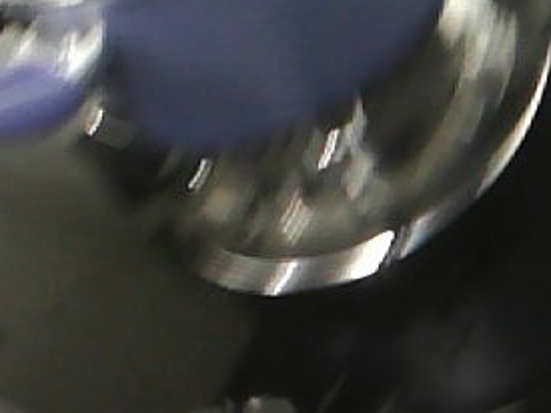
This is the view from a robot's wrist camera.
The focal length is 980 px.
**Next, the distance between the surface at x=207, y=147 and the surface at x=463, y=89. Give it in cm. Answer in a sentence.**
The actual distance between the surface at x=207, y=147 and the surface at x=463, y=89 is close to 10.7 cm.

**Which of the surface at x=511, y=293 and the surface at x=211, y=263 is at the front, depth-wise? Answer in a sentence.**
The nearer to the camera, of the surface at x=511, y=293 and the surface at x=211, y=263, is the surface at x=511, y=293.

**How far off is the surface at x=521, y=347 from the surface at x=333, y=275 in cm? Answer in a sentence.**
The distance of the surface at x=333, y=275 from the surface at x=521, y=347 is about 8.1 cm.

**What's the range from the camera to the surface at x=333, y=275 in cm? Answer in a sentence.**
Seen from the camera, the surface at x=333, y=275 lies at a depth of 37.0 cm.

